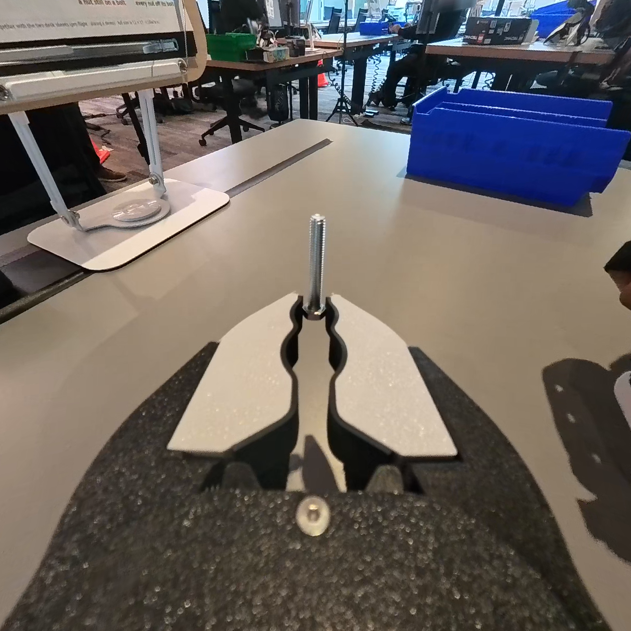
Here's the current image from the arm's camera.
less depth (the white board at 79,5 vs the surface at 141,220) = the white board at 79,5
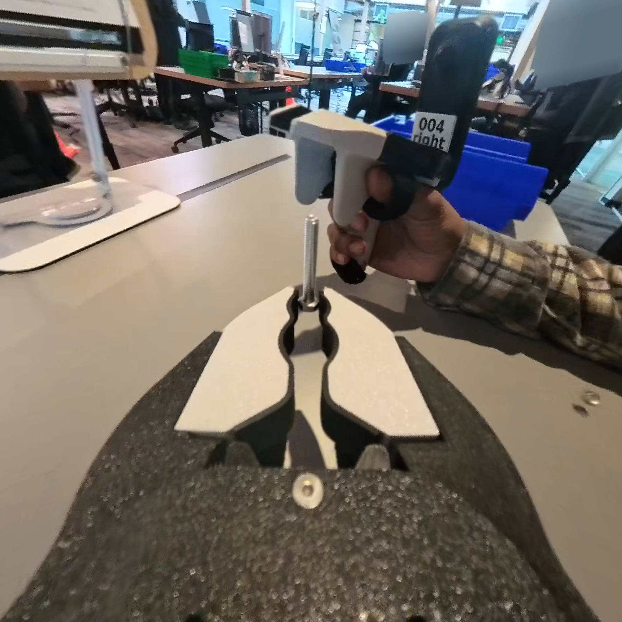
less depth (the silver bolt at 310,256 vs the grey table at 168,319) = the silver bolt
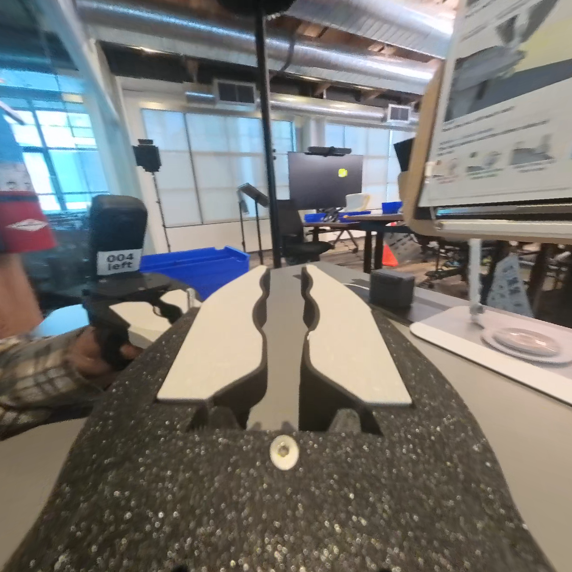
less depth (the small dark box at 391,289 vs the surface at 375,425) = the surface at 375,425
